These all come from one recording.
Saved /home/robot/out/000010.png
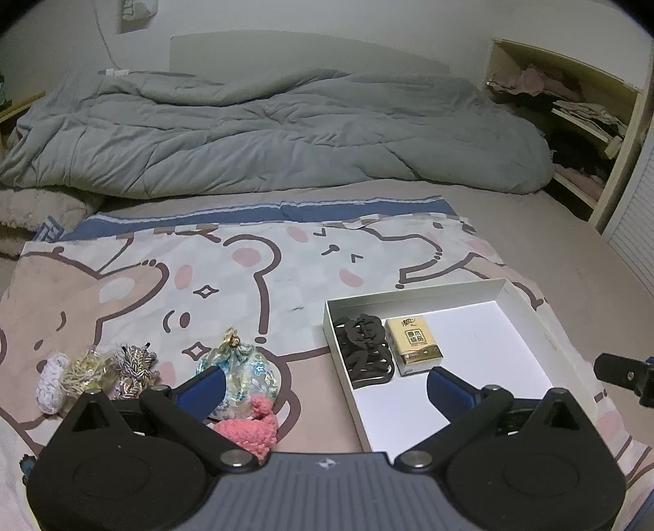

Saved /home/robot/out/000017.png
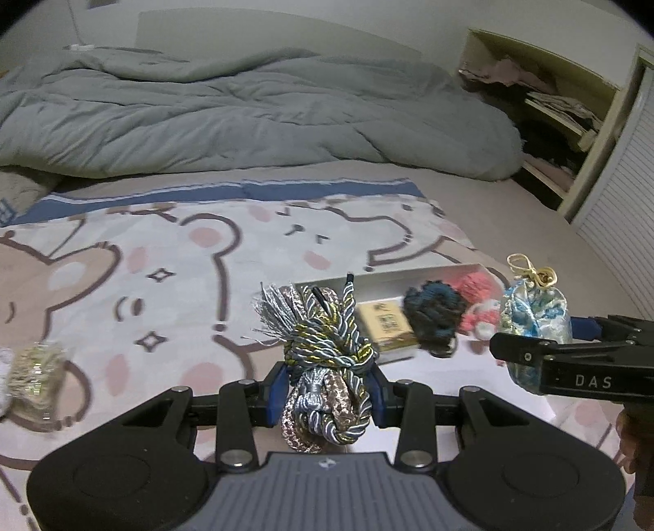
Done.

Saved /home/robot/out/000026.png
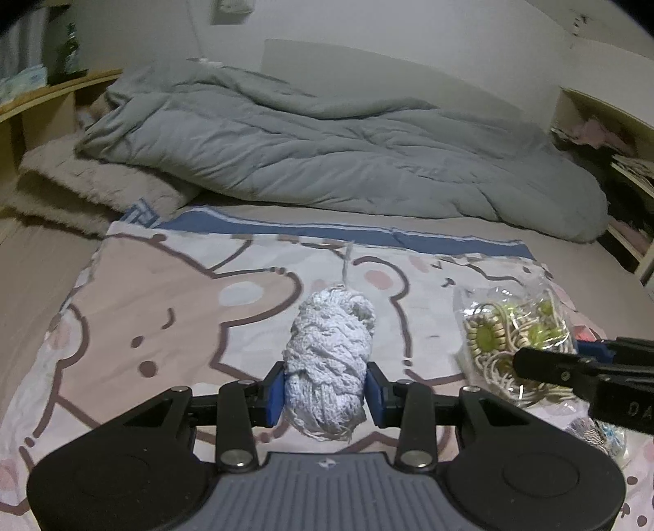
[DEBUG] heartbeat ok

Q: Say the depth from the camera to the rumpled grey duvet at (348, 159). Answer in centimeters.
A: 69.6
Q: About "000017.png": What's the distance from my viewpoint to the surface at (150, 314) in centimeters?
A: 31.7
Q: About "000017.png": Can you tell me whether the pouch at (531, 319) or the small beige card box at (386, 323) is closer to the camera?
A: pouch
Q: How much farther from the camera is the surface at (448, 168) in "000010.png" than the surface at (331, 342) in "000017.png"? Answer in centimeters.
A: 67.0
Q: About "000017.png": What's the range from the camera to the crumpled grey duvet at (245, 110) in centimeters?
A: 62.3
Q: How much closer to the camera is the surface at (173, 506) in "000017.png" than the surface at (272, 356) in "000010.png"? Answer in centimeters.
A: 32.3
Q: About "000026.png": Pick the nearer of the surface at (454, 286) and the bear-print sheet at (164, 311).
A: bear-print sheet at (164, 311)
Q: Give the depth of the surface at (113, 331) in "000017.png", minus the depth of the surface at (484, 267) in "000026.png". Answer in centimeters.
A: -29.9
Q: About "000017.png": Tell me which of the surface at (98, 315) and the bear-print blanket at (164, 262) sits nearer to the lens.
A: surface at (98, 315)
